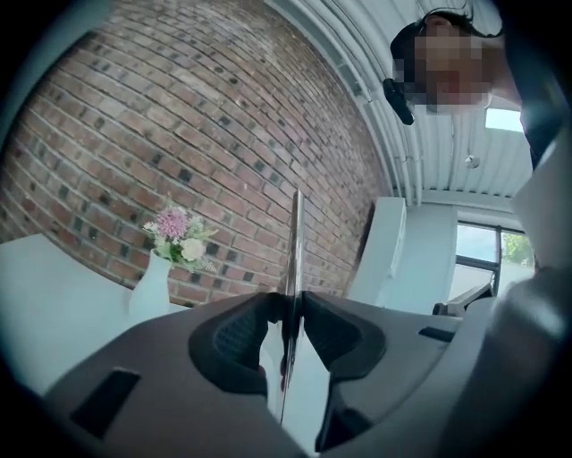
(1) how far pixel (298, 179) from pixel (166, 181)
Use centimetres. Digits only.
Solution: 54.2
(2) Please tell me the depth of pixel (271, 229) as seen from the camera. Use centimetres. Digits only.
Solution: 58.2
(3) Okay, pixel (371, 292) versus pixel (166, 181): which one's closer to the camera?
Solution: pixel (166, 181)
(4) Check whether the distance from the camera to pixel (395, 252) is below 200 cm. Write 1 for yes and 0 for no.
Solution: 1
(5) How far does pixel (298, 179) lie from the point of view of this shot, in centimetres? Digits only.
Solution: 64.1
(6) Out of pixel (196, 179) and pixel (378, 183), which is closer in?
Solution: pixel (196, 179)
